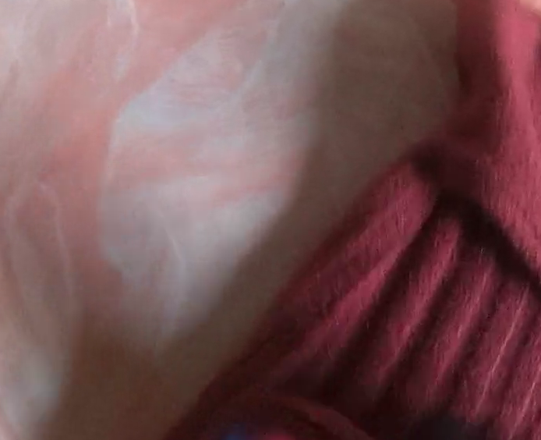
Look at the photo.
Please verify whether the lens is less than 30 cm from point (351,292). yes
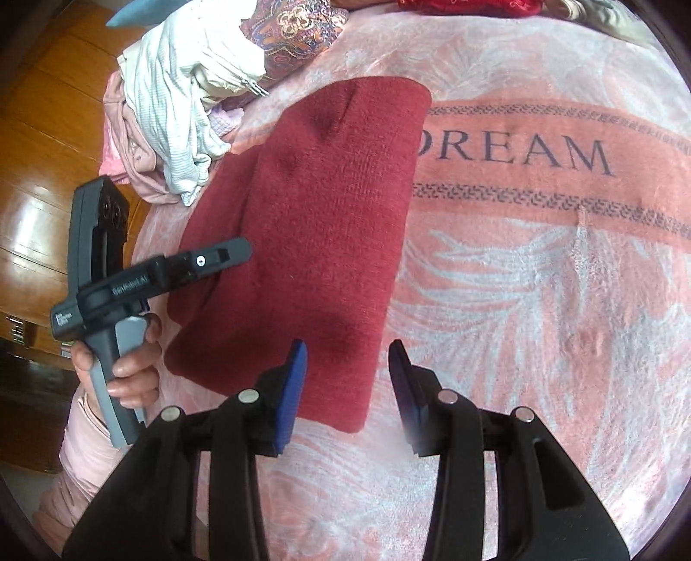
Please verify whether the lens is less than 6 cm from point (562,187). no
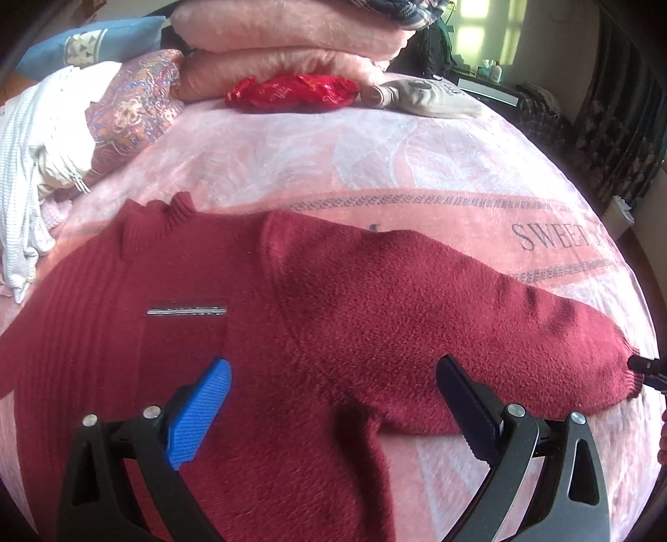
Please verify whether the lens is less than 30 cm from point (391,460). yes
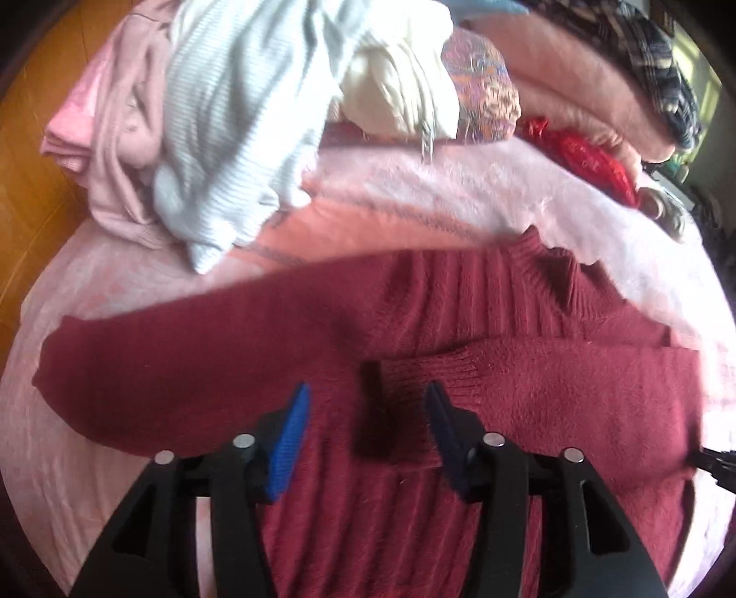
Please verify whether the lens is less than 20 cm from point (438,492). yes
